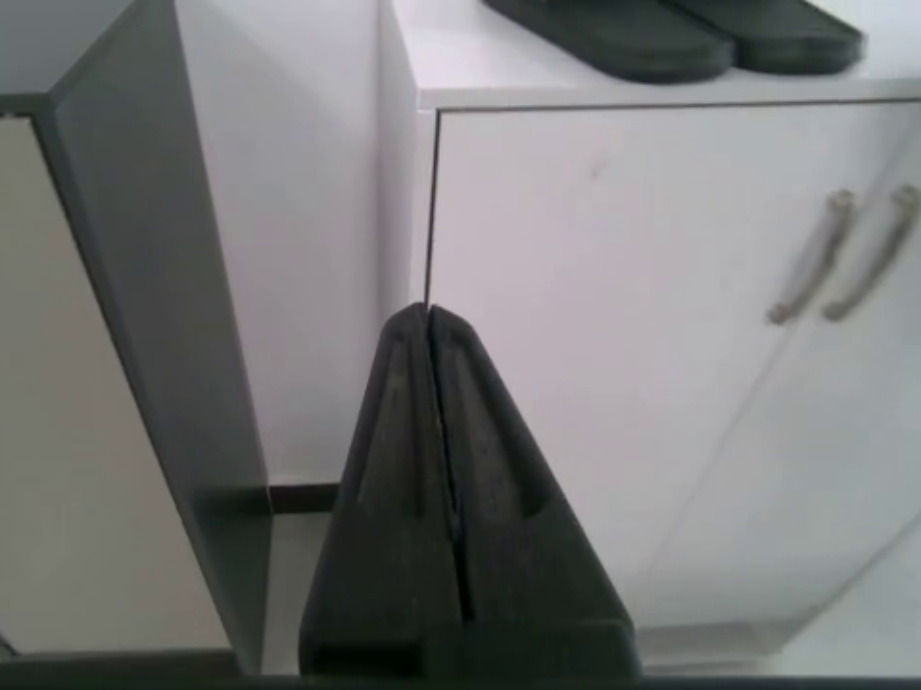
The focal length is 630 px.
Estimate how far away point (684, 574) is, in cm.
59.9
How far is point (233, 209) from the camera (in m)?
0.574
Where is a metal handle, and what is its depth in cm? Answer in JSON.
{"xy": [908, 198], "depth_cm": 30.6}
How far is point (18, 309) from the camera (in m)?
0.340
